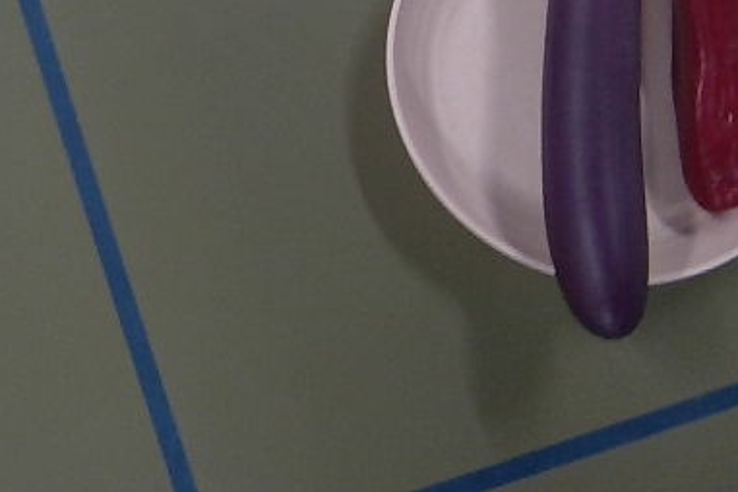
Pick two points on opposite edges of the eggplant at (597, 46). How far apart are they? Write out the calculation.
Real size ≈ 3.9 cm
Edge pixels: (545, 46), (640, 46)
Size in pixels = 640 − 545 = 95 px
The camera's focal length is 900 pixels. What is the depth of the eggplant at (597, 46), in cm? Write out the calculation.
Distance from the camera = focal length × real size / size in pixels = 900 × 3.9 / 95 = 36.9 cm
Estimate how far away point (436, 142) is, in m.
0.400
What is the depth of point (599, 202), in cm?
36.5
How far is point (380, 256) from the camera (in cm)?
41.2
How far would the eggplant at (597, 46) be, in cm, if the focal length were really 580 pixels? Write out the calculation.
Distance from the camera = focal length × real size / size in pixels = 580 × 3.9 / 95 = 23.8 cm
